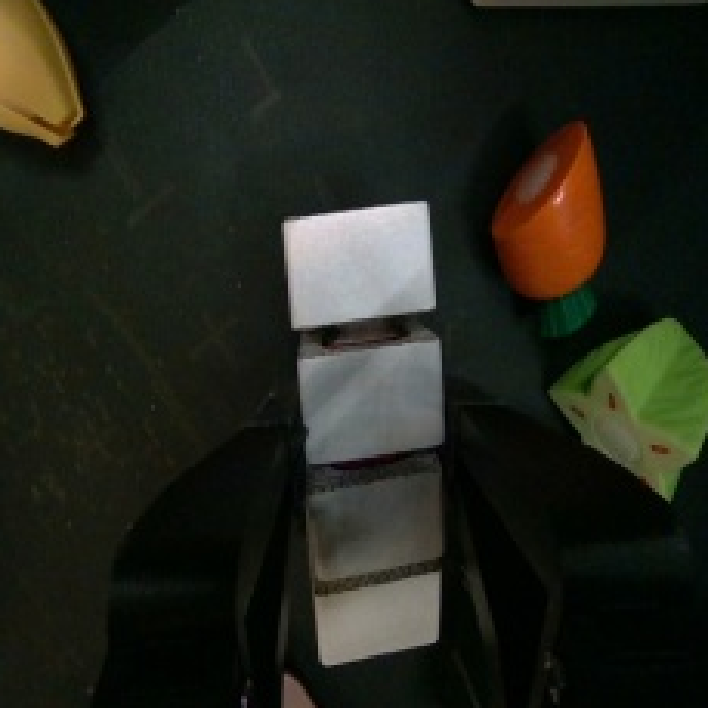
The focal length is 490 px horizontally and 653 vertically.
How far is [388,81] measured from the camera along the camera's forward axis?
0.157 metres

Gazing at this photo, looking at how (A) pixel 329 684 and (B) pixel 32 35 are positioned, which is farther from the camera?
(A) pixel 329 684

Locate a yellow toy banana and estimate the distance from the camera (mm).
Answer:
[10, 60], 109 mm

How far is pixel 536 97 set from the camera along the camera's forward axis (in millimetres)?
167

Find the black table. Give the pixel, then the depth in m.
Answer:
(134, 289), 0.150 m

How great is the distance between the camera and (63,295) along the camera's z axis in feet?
0.481

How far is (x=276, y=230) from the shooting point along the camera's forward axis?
0.510 feet

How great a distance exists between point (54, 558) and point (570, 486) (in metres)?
0.157

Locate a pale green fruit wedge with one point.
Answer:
(644,406)

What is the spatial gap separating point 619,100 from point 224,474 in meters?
0.169

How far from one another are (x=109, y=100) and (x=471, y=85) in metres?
0.115

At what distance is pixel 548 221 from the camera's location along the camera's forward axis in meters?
0.144

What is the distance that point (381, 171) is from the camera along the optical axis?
0.523 feet

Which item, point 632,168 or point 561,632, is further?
point 632,168

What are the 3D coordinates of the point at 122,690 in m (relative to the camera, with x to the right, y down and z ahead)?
(-0.032, 0.035, 0.067)

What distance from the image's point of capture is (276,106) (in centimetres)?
15.1

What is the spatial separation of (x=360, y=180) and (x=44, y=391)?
0.112 meters

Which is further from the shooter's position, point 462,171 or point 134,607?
point 462,171

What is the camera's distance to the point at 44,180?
5.59 inches

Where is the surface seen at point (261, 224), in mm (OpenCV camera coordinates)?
(-30, -31, 156)
